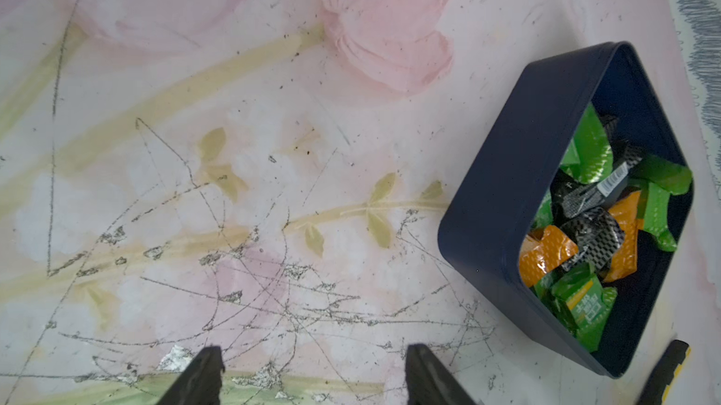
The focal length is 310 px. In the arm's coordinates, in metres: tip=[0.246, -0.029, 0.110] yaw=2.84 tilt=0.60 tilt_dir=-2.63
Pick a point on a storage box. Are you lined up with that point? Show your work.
Storage box: pixel (597, 73)
Going straight down, the gripper lands at: (245, 274)
Gap right in the picture ≈ 0.221 m
Gap up in the picture ≈ 0.116 m
Picture right, in the arm's axes = (cos(yaw), sin(yaw)) = (cos(2.84), sin(2.84)) = (-0.955, 0.297)
Picture up, in the arm's axes = (-sin(yaw), cos(yaw)) = (-0.297, -0.955)
Move = gap right × picture right + gap up × picture up = 0.221 × (-0.955, 0.297) + 0.116 × (-0.297, -0.955) = (-0.246, -0.045) m
New position = tip + move = (0.246, -0.029) + (-0.246, -0.045) = (0.000, -0.074) m
Distance to move = √((-0.246)² + (-0.045)²) = 0.250 m
Lined up (within 0.02 m)? 0.250 ≥ 0.02, so no
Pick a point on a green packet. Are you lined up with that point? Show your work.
Green packet: pixel (585, 301)
Going straight down, the gripper lands at: (245, 274)
Gap right in the picture ≈ 0.262 m
Gap up in the picture ≈ -0.044 m
Picture right, in the arm's axes = (cos(yaw), sin(yaw)) = (cos(2.84), sin(2.84)) = (-0.955, 0.297)
Picture up, in the arm's axes = (-sin(yaw), cos(yaw)) = (-0.297, -0.955)
Move = gap right × picture right + gap up × picture up = 0.262 × (-0.955, 0.297) + (-0.044) × (-0.297, -0.955) = (-0.237, 0.120) m
New position = tip + move = (0.246, -0.029) + (-0.237, 0.120) = (0.009, 0.091) m
Distance to move = √((-0.237)² + 0.120²) = 0.266 m
Lined up (within 0.02 m)? 0.266 ≥ 0.02, so no
